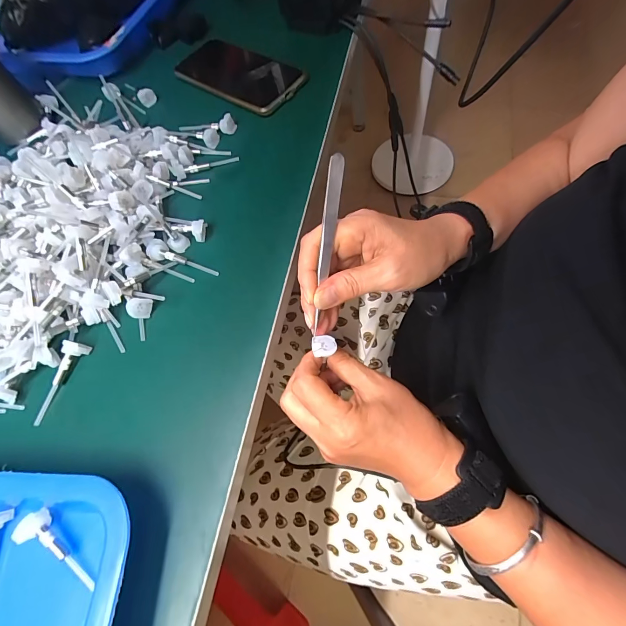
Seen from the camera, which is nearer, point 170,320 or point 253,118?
point 170,320

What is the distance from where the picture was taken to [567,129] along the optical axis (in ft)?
1.057

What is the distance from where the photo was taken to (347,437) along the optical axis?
214mm

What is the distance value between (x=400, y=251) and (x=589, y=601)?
23.9 centimetres

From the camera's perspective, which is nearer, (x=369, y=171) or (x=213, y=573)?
(x=213, y=573)

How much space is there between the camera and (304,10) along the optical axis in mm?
386

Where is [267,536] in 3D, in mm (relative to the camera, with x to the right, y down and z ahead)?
(-57, 287, 433)

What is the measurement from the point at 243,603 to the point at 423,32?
1.483 meters

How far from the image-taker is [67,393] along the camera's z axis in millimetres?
269

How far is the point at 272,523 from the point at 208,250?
35.0 cm

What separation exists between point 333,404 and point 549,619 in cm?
18.4

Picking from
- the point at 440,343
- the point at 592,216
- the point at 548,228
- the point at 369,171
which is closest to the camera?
the point at 592,216

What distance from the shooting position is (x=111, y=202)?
0.975 feet

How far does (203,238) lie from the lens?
1.008 ft

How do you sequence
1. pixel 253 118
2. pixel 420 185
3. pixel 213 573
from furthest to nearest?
pixel 420 185
pixel 253 118
pixel 213 573

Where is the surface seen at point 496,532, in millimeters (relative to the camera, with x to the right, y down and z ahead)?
(119, 142, 213)

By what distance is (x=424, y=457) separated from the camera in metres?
0.221

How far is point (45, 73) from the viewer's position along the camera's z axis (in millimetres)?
439

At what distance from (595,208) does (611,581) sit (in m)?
0.240

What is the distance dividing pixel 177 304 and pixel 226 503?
16.1 cm

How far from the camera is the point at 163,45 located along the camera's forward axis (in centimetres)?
44.2

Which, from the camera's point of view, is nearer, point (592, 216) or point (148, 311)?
point (592, 216)

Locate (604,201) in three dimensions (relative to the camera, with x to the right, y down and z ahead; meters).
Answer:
(0.204, -0.078, 0.224)
